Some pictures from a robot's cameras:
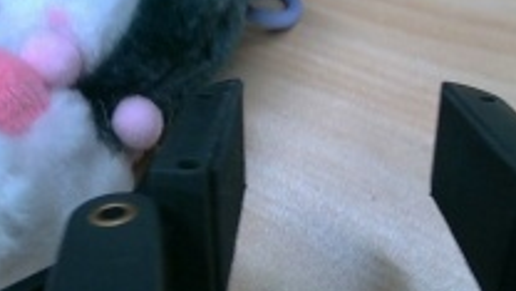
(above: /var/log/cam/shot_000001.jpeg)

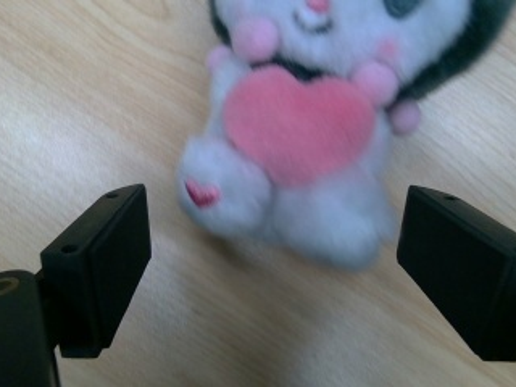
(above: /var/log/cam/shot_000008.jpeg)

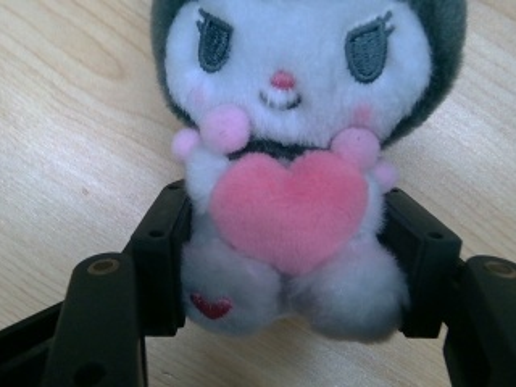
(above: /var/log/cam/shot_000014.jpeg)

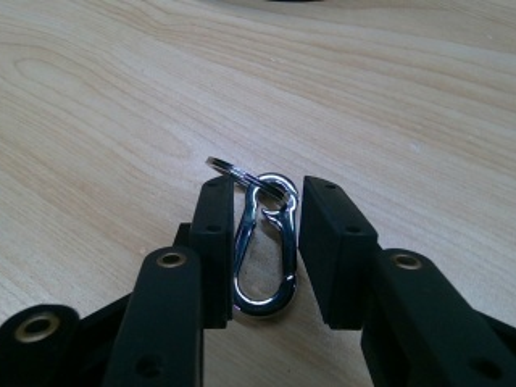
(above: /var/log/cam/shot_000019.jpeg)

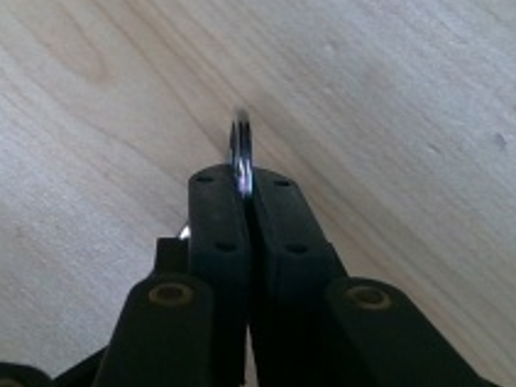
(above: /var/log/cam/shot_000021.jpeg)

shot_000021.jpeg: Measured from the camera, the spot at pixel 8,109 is 4.5 inches away.
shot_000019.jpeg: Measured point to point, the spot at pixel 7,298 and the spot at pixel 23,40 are 5.1 inches apart.
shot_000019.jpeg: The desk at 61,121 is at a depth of 5.6 inches.
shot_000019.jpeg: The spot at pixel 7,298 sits 4.3 inches from the camera.
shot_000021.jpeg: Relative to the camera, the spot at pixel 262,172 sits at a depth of 4.4 inches.
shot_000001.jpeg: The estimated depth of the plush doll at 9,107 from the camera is 3.4 inches.
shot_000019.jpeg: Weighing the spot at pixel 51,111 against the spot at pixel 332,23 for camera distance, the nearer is the spot at pixel 51,111.
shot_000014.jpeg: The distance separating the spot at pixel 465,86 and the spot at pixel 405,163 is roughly 1.3 inches.
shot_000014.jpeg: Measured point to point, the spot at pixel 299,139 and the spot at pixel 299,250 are 1.0 inches apart.
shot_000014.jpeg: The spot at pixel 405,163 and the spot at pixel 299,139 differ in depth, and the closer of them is the spot at pixel 299,139.
